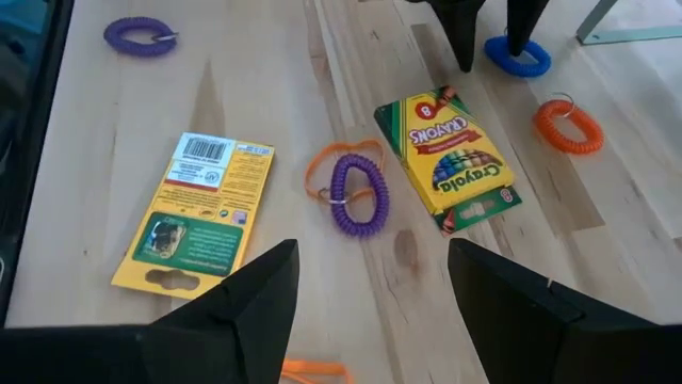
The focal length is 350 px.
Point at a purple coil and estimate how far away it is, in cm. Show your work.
Position in the image: (360, 229)
Opposite edges: (359, 155), (359, 236)
Span in the image = 236 - 155 = 81 px
Real span ≈ 5.7 cm
Depth = focal length * real span / span in the image = 350 * 5.7 / 81 = 24.6 cm
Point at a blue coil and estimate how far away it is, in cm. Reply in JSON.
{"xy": [496, 47], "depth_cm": 32.0}
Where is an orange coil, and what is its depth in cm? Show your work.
Position in the image: (557, 108)
Opposite edges: (541, 107), (597, 150)
Span in the image = sqrt((597 - 541)^2 + (150 - 107)^2) = 71 px
Real span ≈ 5.6 cm
Depth = focal length * real span / span in the image = 350 * 5.6 / 71 = 27.6 cm
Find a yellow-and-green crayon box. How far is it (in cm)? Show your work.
Position in the image: (460, 174)
Opposite edges: (415, 95), (485, 217)
Span in the image = sqrt((485 - 415)^2 + (217 - 95)^2) = 141 px
Real span ≈ 11.2 cm
Depth = focal length * real span / span in the image = 350 * 11.2 / 141 = 27.8 cm
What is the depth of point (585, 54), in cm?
33.3
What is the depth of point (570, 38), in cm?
34.2
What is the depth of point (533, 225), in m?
0.250
